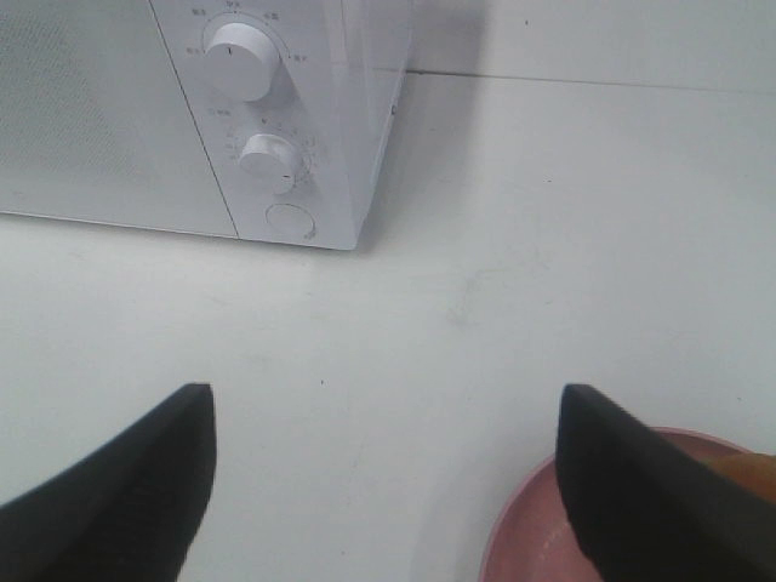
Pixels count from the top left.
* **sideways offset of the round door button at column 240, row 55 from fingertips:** 6.9 centimetres to the left
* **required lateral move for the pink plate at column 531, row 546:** right
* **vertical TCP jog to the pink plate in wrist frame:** 18.8 centimetres down
